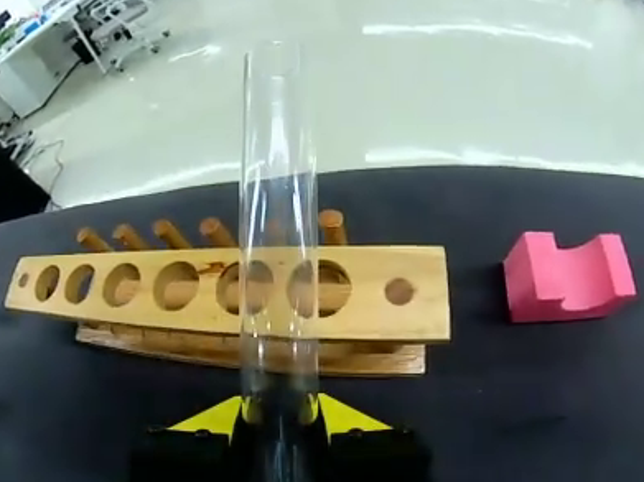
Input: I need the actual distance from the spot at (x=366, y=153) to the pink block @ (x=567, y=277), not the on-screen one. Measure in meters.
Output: 1.28
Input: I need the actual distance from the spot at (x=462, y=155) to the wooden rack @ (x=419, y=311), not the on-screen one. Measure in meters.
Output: 1.40
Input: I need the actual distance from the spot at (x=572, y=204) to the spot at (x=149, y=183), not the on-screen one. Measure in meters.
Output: 1.62
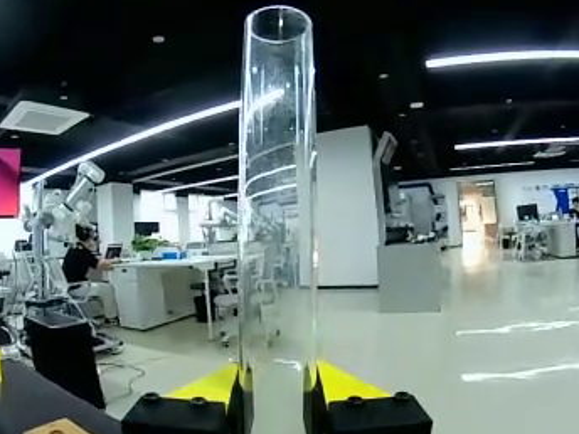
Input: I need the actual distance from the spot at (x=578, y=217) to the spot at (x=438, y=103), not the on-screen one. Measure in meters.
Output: 3.38
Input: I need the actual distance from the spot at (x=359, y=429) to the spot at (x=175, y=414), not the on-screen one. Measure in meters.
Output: 0.05
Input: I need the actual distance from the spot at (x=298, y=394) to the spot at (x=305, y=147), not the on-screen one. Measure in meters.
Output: 0.08
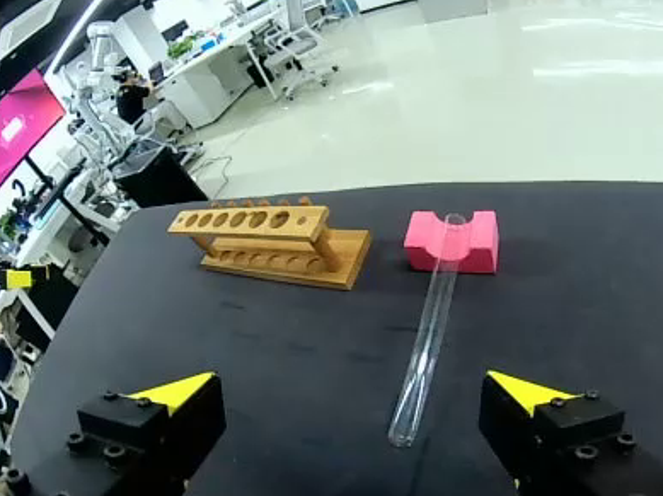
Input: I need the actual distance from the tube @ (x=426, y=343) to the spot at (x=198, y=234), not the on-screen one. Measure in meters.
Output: 0.28
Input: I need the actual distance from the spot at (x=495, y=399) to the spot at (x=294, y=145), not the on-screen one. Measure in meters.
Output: 2.49
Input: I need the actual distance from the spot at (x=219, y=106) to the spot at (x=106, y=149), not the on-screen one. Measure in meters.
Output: 1.32
